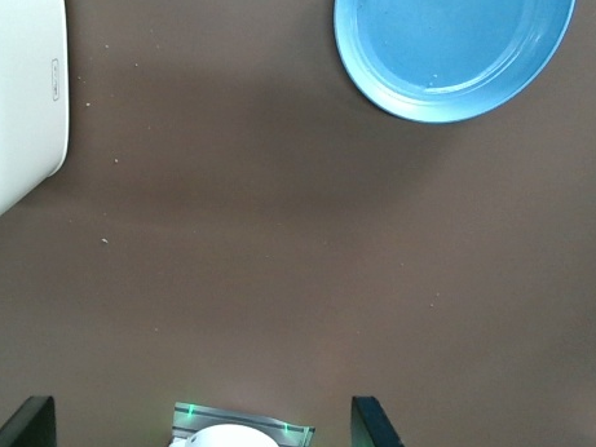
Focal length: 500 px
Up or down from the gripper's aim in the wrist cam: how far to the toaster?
up: 15.9 cm

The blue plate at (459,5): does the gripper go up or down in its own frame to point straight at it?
up

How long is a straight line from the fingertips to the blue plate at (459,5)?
42.7 cm

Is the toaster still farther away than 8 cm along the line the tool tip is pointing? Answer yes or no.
yes

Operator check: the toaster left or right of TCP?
left

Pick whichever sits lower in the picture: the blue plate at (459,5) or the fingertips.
the fingertips

